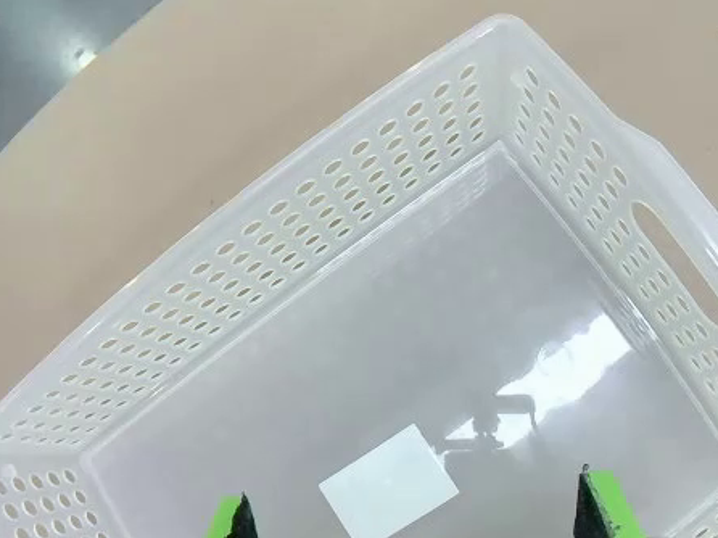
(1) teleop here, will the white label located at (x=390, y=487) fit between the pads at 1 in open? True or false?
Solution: false
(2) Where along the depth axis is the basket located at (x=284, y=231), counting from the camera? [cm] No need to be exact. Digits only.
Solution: 21
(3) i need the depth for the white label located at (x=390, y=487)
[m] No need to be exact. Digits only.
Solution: 0.24
